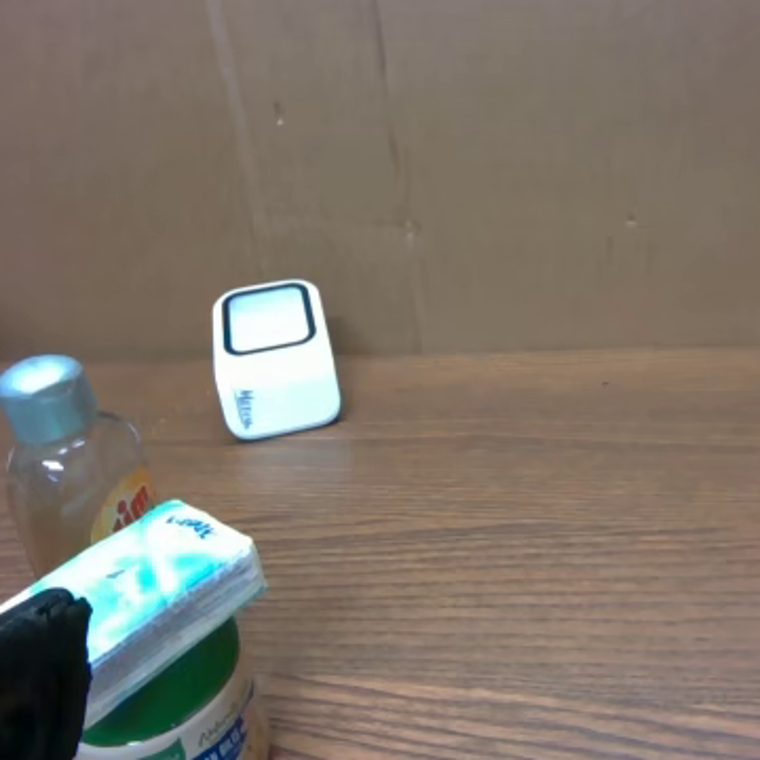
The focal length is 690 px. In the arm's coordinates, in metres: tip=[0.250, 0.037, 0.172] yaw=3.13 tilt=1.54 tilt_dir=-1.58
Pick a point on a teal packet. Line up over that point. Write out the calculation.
Teal packet: pixel (167, 577)
Spot straight below the gripper: below the picture
Error right in the picture ≈ -0.103 m
Error up in the picture ≈ 0.103 m
Picture right, in the arm's axes = (cos(yaw), sin(yaw)) = (cos(3.13), sin(3.13)) = (-1.000, 0.012)
Picture up, in the arm's axes = (-sin(yaw), cos(yaw)) = (-0.012, -1.000)
Move = error right × picture right + error up × picture up = -0.103 × (-1.000, 0.012) + 0.103 × (-0.012, -1.000) = (0.102, -0.104) m
Target = tip + move = (0.250, 0.037) + (0.102, -0.104) = (0.352, -0.067) m
Distance to move = √(0.102² + (-0.104)²) = 0.146 m
Lined up before moving (within 0.02 m)? 0.146 ≥ 0.02, so no
